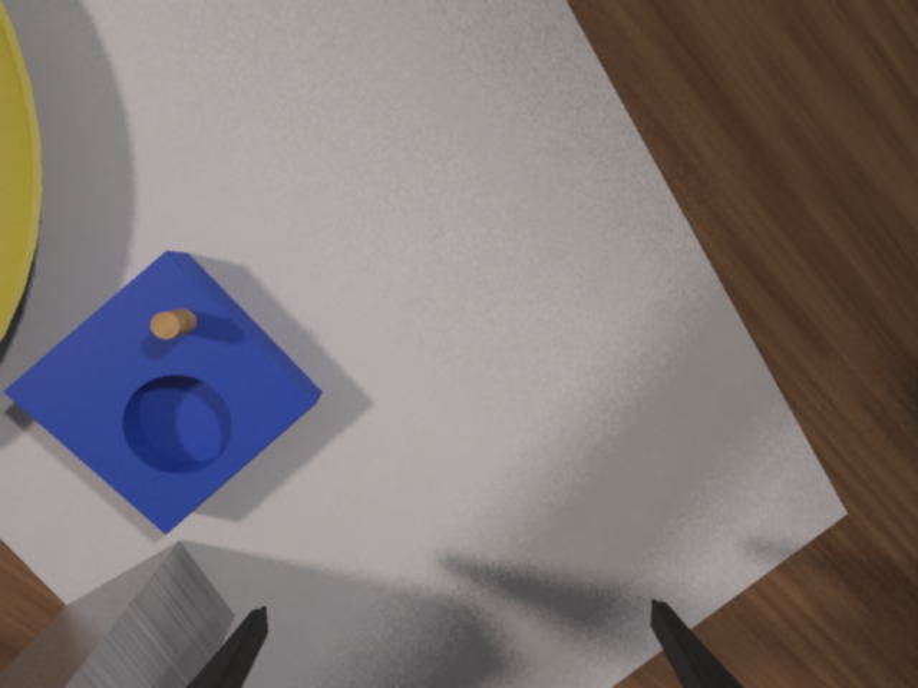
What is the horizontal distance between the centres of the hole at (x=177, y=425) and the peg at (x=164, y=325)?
around 33mm
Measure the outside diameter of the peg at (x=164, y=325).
around 8mm
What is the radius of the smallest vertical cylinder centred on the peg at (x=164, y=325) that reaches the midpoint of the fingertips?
around 113mm
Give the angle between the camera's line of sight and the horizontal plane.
around 79 degrees
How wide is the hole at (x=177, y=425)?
around 33mm
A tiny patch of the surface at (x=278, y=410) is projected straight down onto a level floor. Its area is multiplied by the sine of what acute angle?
around 90 degrees
